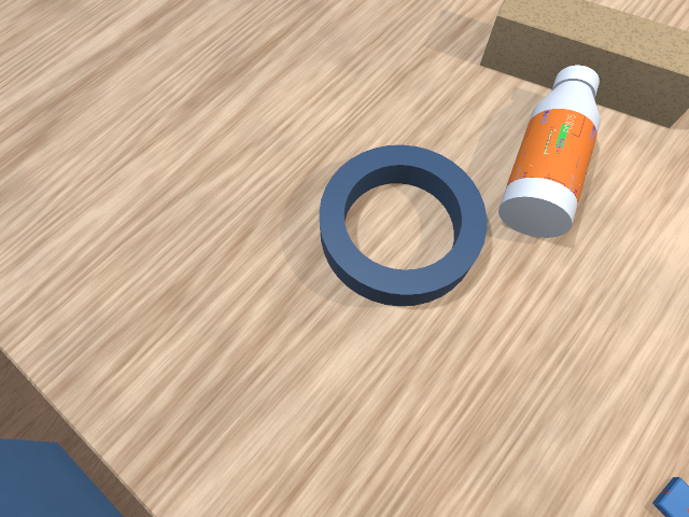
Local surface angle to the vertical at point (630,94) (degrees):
0
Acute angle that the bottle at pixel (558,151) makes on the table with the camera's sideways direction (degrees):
67
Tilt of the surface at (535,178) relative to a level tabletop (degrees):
27
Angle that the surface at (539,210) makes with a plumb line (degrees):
0
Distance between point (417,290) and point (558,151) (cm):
12.7
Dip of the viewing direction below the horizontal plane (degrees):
67
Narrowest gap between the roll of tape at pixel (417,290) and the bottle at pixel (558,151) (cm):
1.0
